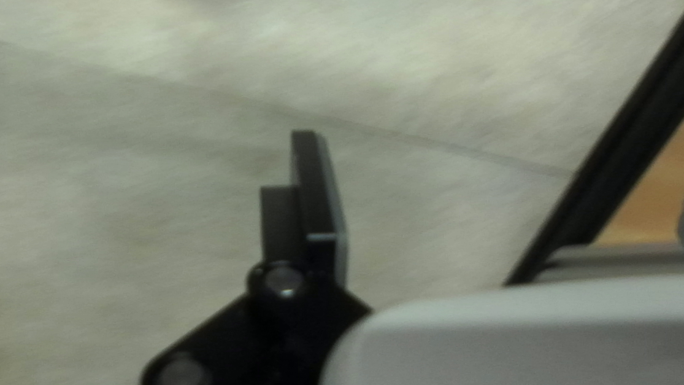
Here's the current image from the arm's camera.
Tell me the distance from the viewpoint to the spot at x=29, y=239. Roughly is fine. 33 centimeters
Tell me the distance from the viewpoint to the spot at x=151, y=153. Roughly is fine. 31 centimeters
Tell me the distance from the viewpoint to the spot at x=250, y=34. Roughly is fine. 28 centimeters
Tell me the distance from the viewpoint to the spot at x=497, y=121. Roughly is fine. 34 centimeters
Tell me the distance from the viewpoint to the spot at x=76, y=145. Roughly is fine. 30 centimeters
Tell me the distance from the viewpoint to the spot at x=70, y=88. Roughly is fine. 28 centimeters
